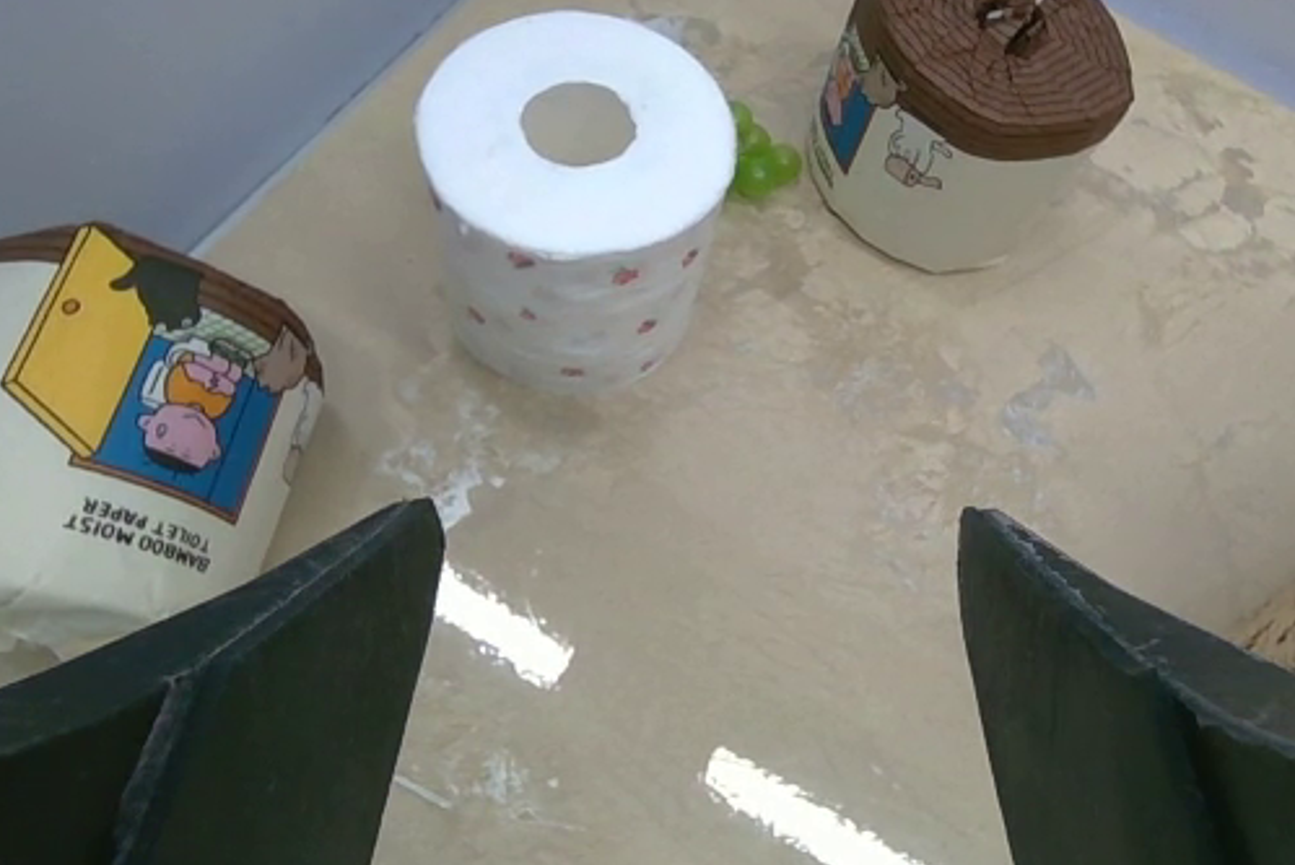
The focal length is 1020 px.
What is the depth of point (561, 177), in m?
0.340
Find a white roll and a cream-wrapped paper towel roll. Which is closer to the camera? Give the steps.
White roll: pixel (574, 263), depth ≈ 33.4 cm
Cream-wrapped paper towel roll: pixel (115, 401), depth ≈ 29.1 cm
Compare the depths: 29.1 < 33.4
Closer to the camera: cream-wrapped paper towel roll
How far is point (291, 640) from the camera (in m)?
0.099
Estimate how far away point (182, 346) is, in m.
0.306
